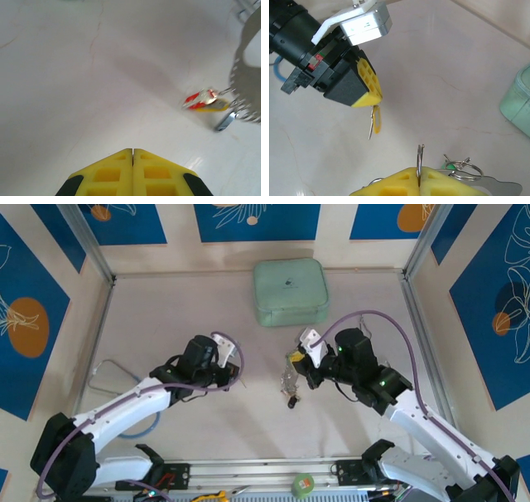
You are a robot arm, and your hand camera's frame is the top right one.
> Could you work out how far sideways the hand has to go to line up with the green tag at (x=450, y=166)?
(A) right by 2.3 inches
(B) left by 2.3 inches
(A)
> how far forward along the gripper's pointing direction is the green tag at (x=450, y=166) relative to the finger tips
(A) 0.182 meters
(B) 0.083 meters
(A)
